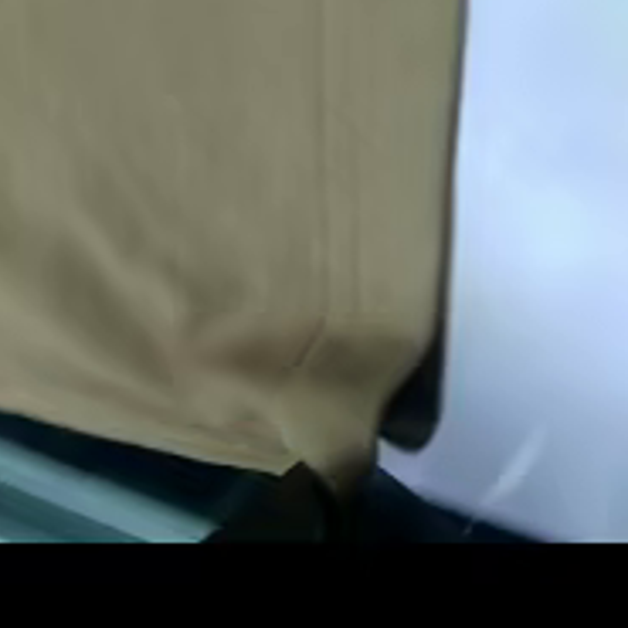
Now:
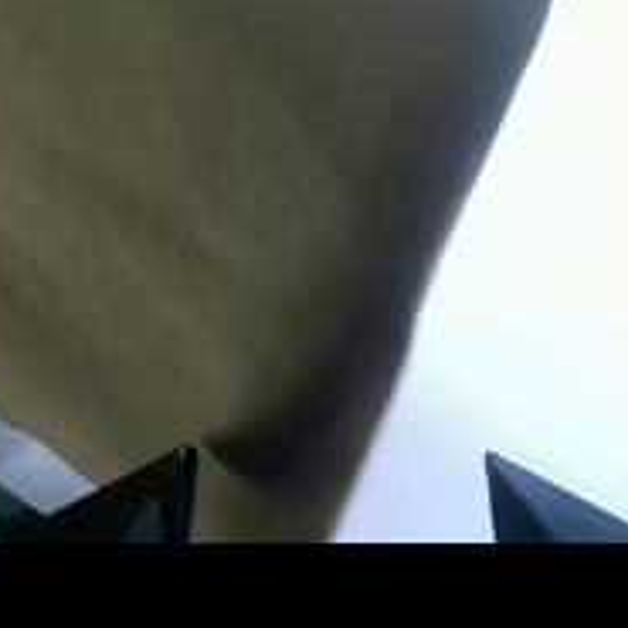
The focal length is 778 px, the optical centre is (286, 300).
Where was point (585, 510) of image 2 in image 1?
on the gripper
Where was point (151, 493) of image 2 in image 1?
on the gripper
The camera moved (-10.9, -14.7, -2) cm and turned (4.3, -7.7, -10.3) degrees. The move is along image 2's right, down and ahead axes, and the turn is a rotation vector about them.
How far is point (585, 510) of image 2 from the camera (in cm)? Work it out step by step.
Match in image 1: it moves with the camera, so can't triangulate
Depth ≈ 15.0 cm
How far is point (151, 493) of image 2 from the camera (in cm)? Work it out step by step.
Match in image 1: it moves with the camera, so can't triangulate
Depth ≈ 16.1 cm
